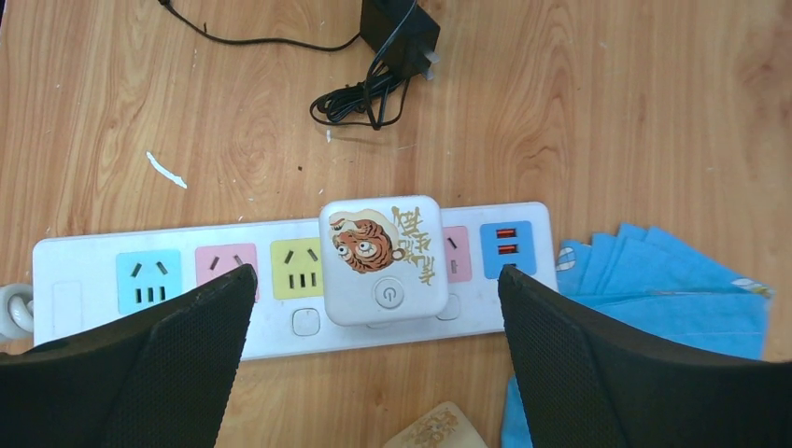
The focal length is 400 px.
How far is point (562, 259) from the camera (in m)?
0.278
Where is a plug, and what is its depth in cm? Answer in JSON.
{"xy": [411, 56], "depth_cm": 24.9}
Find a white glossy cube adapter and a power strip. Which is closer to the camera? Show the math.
White glossy cube adapter: pixel (380, 232), depth ≈ 18.1 cm
Power strip: pixel (106, 275), depth ≈ 22.0 cm
Compare the depths: 18.1 < 22.0
Closer to the camera: white glossy cube adapter
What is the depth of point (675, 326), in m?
0.270
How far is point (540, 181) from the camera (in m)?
0.288
